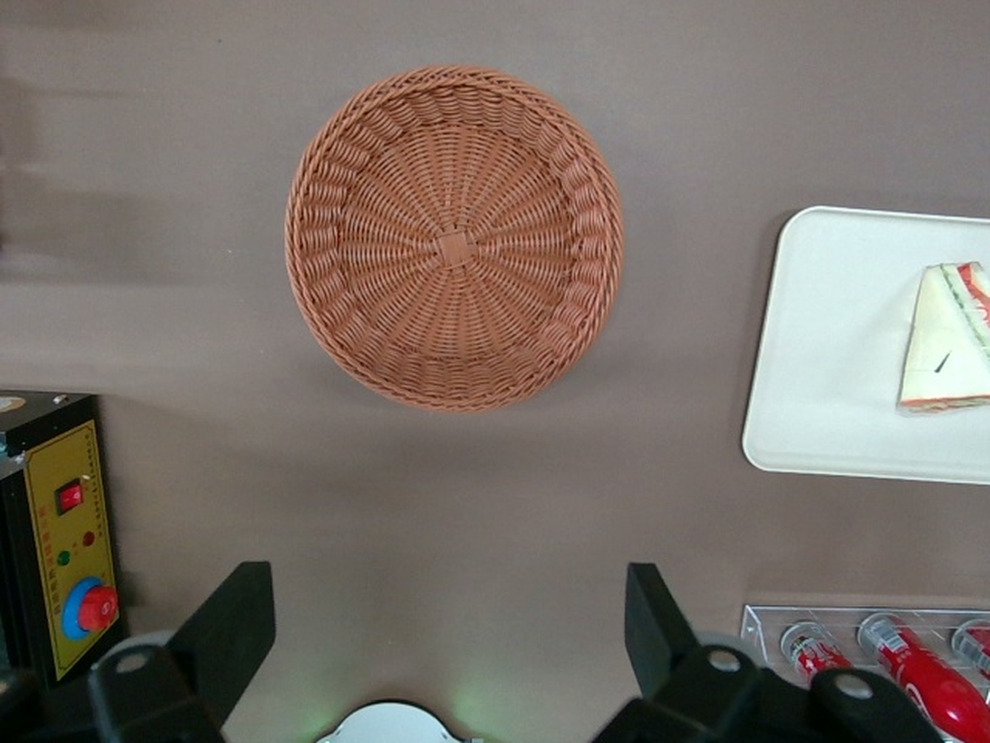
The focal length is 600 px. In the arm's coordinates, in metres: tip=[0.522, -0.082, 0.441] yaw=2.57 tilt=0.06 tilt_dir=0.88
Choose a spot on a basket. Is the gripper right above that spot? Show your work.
Basket: at (455, 237)
Spot straight below the gripper: (486, 336)
Offset right in the image ≈ -0.028 m
Offset up in the image ≈ 0.094 m
Image right, in the arm's axes = (cos(yaw), sin(yaw)) = (cos(2.57), sin(2.57)) = (-0.841, 0.541)
Image up, in the arm's axes = (-sin(yaw), cos(yaw)) = (-0.541, -0.841)
Move = offset right * image right + offset up * image up = -0.028 * (-0.841, 0.541) + 0.094 * (-0.541, -0.841) = (-0.027, -0.094) m
New position = tip + move = (0.522, -0.082) + (-0.027, -0.094) = (0.495, -0.176) m
Length of the move = sqrt((-0.027)^2 + (-0.094)^2) = 0.098 m
Lined up (within 0.02 m)? 0.098 >= 0.02, so no
